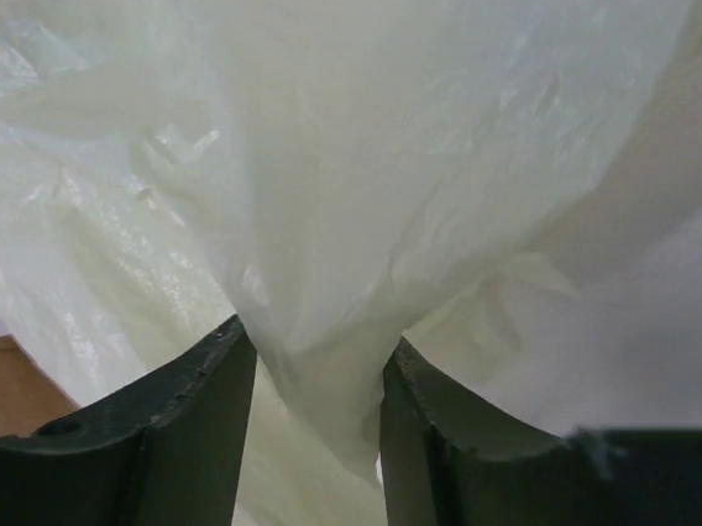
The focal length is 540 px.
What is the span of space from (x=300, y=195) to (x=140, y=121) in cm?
6.9

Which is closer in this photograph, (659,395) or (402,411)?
(402,411)

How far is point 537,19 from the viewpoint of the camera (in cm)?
15.8

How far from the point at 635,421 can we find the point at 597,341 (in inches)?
1.14

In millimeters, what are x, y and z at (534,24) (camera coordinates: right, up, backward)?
(53, 70, -158)

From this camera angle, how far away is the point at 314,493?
142 millimetres

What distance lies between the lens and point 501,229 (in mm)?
158

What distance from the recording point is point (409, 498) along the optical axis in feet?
0.240

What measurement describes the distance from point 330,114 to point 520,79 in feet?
0.189

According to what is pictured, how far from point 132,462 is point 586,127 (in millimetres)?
150

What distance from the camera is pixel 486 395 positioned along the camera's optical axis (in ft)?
0.671

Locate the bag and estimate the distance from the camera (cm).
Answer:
(304, 152), 16.6 cm

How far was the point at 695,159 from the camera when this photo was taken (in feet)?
0.520

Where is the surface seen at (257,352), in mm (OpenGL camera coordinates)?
(-24, -23, -138)

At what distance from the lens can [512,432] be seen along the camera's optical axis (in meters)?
0.074

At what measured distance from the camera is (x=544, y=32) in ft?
0.517

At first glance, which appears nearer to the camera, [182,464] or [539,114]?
[182,464]

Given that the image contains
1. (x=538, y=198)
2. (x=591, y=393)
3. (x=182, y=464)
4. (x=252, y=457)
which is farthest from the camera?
(x=591, y=393)
